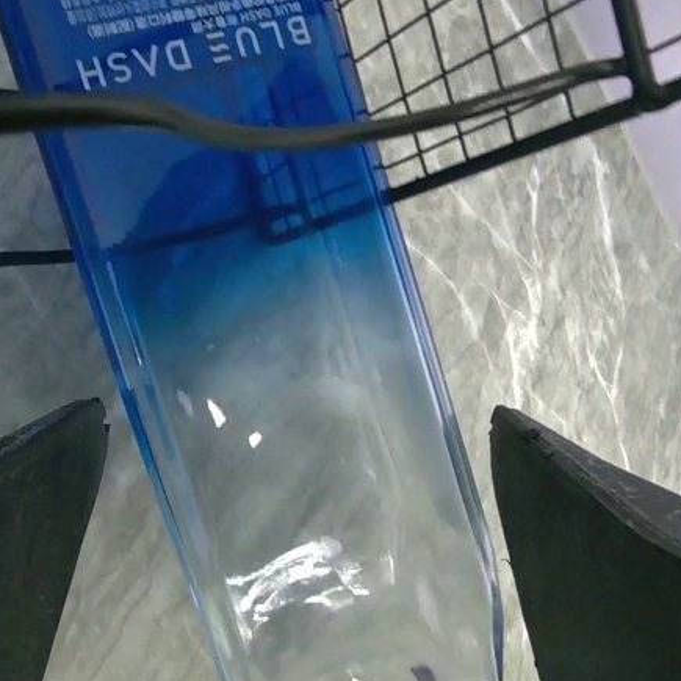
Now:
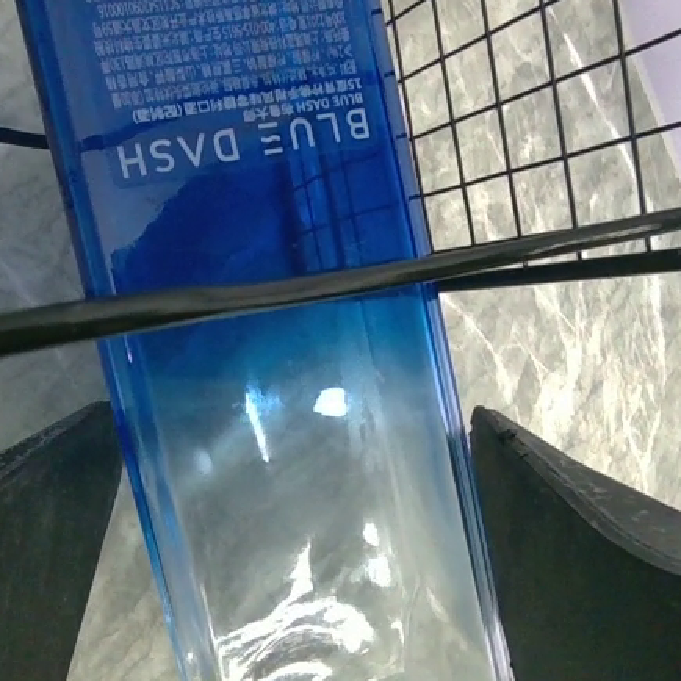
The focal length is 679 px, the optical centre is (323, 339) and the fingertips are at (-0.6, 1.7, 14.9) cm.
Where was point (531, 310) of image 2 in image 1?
[489, 250]
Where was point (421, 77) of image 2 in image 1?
[357, 2]
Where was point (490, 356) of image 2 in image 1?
[454, 294]
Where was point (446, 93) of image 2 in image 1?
[380, 10]
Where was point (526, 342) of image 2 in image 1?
[487, 280]
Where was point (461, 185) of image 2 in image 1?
[402, 97]
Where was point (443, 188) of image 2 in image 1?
[387, 104]
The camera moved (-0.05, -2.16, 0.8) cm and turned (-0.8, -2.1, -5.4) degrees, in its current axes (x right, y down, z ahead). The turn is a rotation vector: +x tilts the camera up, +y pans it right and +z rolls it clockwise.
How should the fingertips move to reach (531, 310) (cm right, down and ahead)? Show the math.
In image 1: (489, 250)
Lens distortion: small
Without the rotation = (489, 250) rotated by (0.8, 2.1, 5.4) degrees = (524, 257)
Shift in y = 257 − 310 = -53 px
Pixels from centre = 257 − 339 = -82 px
Depth = (focal length × move down − pixels from centre × move ahead) / shift = (679 × (-2.16) − (-82) × 0.8) / (-53) = (-1466.64 − (-65.6)) / (-53) = -1401.04 / (-53) = 26.4 cm
Right of the camera = (x − centre x) × depth / focal length = (531 − 323) × 26.4 / 679 = 8.1 cm
Down from the camera = (y − centre y) × depth / focal length = (310 − 339) × 26.4 / 679 = -1.1 cm
From the fingertips = (right, down, depth) − fingertips = (8.1, -1.1, 26.4) − (-0.6, 1.7, 14.9) = (8.7, -2.8, 11.5) cm
If I closed now, would that point be between the fingertips? no
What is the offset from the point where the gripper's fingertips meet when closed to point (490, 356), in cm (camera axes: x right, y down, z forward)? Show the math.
In image 1: (454, 294)
Lens distortion: small
Without the rotation = (454, 294) rotated by (0.8, 2.1, 5.4) degrees = (484, 298)
Shift in y = 298 − 356 = -58 px
Pixels from centre = 298 − 339 = -41 px
Depth = (focal length × move down − pixels from centre × move ahead) / shift = (679 × (-2.16) − (-41) × 0.8) / (-58) = (-1466.64 − (-32.8)) / (-58) = -1433.84 / (-58) = 24.7 cm
Right of the camera = (x − centre x) × depth / focal length = (490 − 323) × 24.7 / 679 = 6.1 cm
Down from the camera = (y − centre y) × depth / focal length = (356 − 339) × 24.7 / 679 = 0.6 cm
From the fingertips = (right, down, depth) − fingertips = (6.1, 0.6, 24.7) − (-0.6, 1.7, 14.9) = (6.7, -1.1, 9.8) cm
If I closed now, would that point be between the fingertips? no
